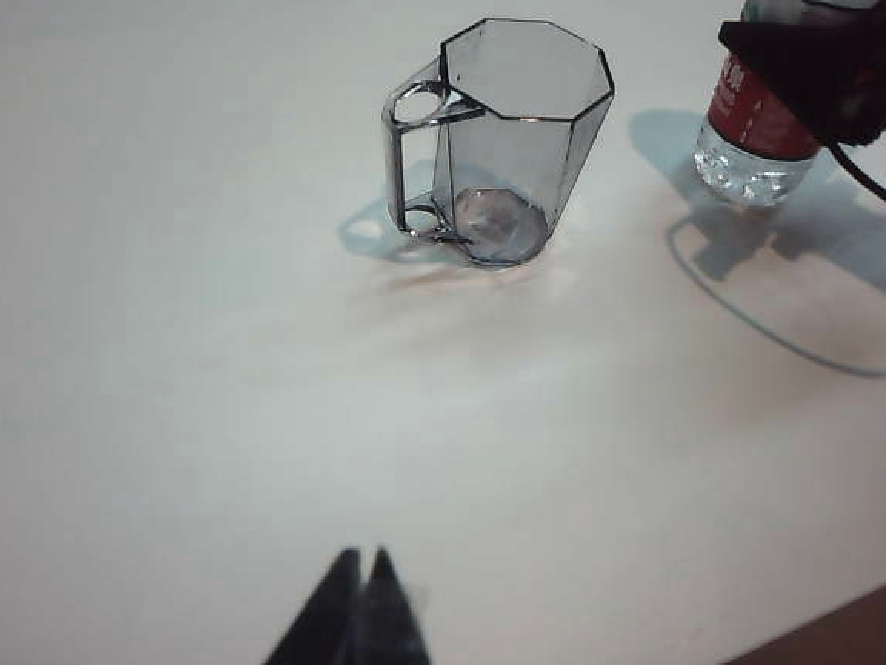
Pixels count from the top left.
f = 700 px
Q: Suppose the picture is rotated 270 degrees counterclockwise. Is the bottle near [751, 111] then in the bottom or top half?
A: bottom
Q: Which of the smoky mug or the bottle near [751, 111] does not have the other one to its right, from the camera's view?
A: the bottle
